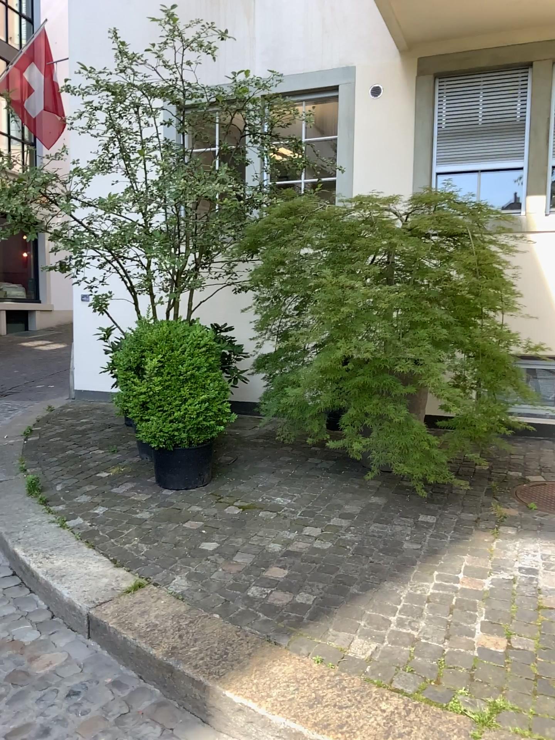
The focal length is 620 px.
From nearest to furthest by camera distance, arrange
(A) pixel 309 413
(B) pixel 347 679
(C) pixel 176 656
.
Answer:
(B) pixel 347 679
(C) pixel 176 656
(A) pixel 309 413

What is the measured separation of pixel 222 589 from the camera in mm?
2623

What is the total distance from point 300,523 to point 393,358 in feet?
3.50

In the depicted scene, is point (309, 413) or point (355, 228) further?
point (309, 413)

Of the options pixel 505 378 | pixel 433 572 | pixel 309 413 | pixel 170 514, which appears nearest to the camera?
pixel 433 572

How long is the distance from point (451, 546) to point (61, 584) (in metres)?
1.83

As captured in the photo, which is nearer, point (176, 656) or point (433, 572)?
point (176, 656)

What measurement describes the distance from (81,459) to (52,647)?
86.9 inches

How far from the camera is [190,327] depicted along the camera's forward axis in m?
3.99

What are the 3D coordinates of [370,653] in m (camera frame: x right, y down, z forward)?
(0.32, 1.01, 2.17)

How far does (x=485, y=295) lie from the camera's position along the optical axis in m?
3.62

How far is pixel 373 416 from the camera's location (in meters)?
3.75

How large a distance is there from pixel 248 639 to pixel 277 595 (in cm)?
32

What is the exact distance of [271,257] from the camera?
379cm

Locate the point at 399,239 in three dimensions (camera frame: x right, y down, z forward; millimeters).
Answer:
(686, -730, 3518)

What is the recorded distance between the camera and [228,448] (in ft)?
15.6

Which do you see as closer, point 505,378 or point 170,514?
point 170,514

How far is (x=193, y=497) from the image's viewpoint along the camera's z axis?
3.76 meters

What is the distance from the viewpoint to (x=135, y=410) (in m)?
3.80

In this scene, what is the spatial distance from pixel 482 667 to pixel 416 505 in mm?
1525

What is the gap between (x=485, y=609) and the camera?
7.99 feet

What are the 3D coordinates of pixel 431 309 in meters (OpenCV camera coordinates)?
(0.88, -0.34, 3.56)

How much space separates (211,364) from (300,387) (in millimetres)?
598
